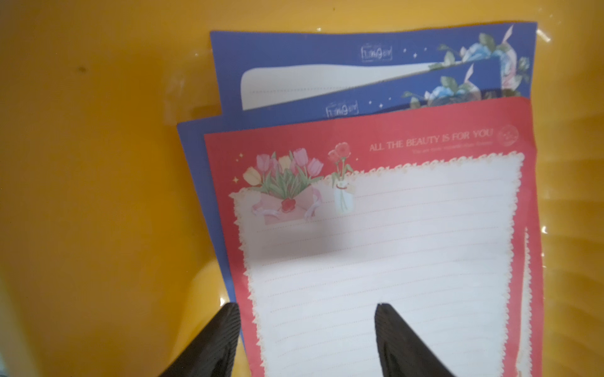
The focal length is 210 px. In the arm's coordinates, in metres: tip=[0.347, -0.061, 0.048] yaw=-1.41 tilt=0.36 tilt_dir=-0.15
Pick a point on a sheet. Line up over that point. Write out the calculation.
Sheet: pixel (351, 241)
Where the gripper would land: (299, 278)
Error right in the image ≈ 0.030 m
Error up in the image ≈ 0.021 m
Image right, in the arm's axes = (cos(yaw), sin(yaw)) = (cos(-1.41), sin(-1.41)) = (0.160, -0.987)
Image up, in the arm's axes = (-sin(yaw), cos(yaw)) = (0.987, 0.160)
Move = error right · image right + error up · image up = 0.030 · (0.160, -0.987) + 0.021 · (0.987, 0.160) = (0.026, -0.026) m
Target = tip + move = (0.347, -0.061) + (0.026, -0.026) = (0.373, -0.087) m
Distance to move = √(0.026² + (-0.026)²) = 0.037 m
Lined up to begin with (within 0.02 m)? 0.037 ≥ 0.02, so no
